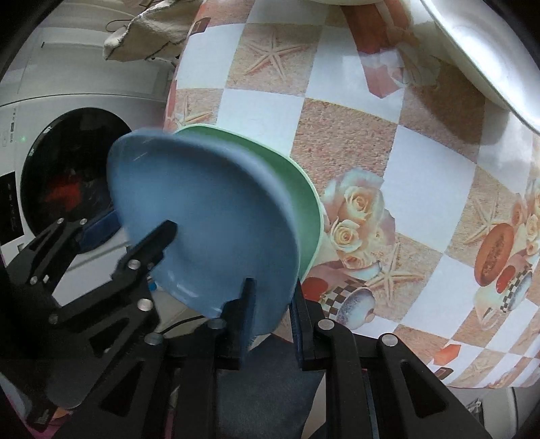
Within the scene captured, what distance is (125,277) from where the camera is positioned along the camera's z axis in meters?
0.079

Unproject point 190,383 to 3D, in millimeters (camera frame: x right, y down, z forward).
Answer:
(-23, 43, 43)

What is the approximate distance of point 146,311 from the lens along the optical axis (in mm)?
69

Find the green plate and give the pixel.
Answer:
(297, 188)

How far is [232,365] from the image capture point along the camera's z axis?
5.8 centimetres

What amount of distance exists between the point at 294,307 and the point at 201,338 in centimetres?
4.2

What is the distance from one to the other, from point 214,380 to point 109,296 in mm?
62

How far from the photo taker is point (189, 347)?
0.060 meters

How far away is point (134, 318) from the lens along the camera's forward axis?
6.4 centimetres

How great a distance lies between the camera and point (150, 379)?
0.041m

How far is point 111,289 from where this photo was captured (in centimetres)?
7.2

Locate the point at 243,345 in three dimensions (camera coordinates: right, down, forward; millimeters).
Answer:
(-10, 41, 65)

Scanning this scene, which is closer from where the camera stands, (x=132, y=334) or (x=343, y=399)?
(x=343, y=399)

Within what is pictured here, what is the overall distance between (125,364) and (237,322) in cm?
4.6

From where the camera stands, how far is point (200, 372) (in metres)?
0.047

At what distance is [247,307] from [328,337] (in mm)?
36
